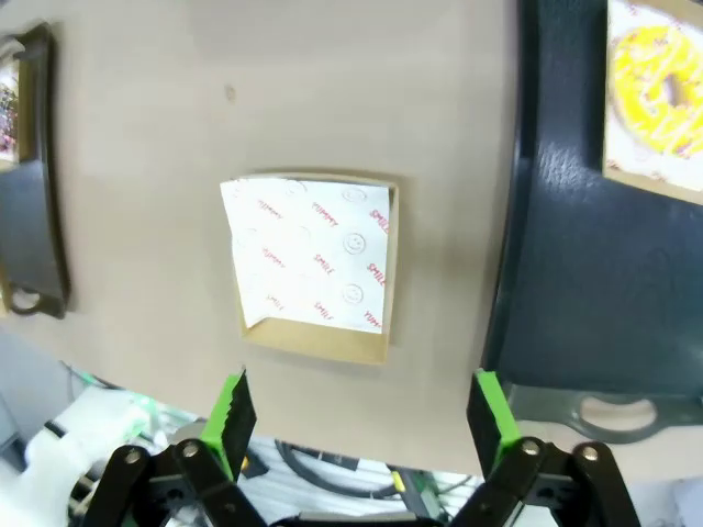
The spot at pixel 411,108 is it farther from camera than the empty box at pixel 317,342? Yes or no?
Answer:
No.
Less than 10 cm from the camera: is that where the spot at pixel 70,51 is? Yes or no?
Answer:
No.
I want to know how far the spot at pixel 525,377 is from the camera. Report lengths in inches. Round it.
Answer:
Approx. 12 in.
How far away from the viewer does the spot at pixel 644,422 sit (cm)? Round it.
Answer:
Approx. 28 cm.
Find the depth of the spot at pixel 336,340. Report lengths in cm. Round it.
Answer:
Approx. 34 cm.
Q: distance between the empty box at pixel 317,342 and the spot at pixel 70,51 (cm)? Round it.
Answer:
Approx. 43 cm.
